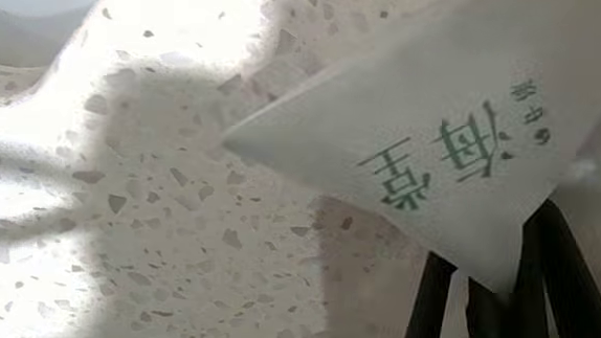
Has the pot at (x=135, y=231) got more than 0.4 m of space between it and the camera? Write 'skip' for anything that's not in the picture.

skip

